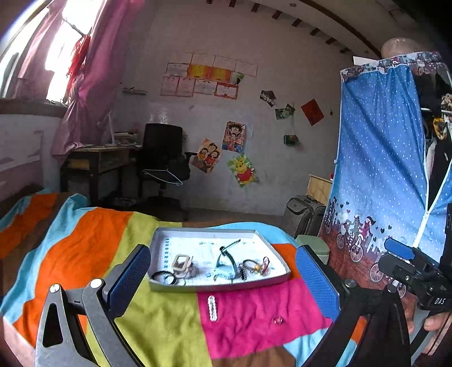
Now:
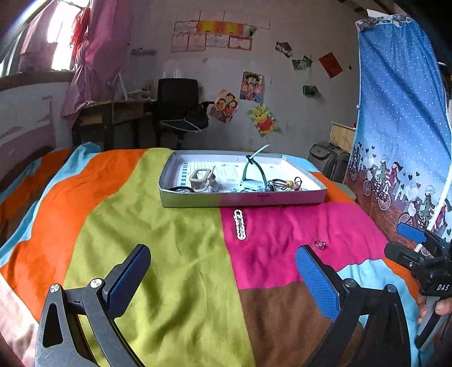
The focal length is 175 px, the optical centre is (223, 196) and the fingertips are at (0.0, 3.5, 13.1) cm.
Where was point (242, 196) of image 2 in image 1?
[214, 286]
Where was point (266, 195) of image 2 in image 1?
[234, 285]
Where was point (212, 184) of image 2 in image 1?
[190, 271]
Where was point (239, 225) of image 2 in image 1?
[212, 309]
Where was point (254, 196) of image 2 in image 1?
[225, 286]
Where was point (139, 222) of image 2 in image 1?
[134, 306]
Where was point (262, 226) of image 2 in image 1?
[230, 309]
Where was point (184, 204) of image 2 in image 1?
[168, 290]
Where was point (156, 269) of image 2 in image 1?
[151, 343]
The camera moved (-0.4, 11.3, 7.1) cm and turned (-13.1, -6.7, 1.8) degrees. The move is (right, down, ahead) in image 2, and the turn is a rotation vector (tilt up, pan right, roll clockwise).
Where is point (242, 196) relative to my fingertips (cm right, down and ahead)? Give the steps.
Same point in image 1: (214, 286)
Lens distortion: too large to triangulate
Estimated depth ≈ 30.5 cm
Right of the camera = (x - centre x) · depth / focal length = (242 - 223) · 30.5 / 175 = 3.3 cm
Down from the camera = (y - centre y) · depth / focal length = (196 - 196) · 30.5 / 175 = 0.0 cm
From the fingertips = (right, down, depth) - fingertips = (3.3, 0.0, 30.5) - (0.0, 3.5, 13.1) = (3.3, -3.5, 17.4) cm
Would the fingertips close on that exact spot? no
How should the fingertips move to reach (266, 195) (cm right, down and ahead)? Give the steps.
Same point in image 1: (234, 285)
Lens distortion: too large to triangulate
Estimated depth ≈ 31.1 cm
Right of the camera ≈ 7.8 cm
Down from the camera ≈ -0.2 cm
From the fingertips = (right, down, depth) - fingertips = (7.8, -0.2, 31.1) - (0.0, 3.5, 13.1) = (7.8, -3.7, 18.0) cm
Would the fingertips close on that exact spot? no
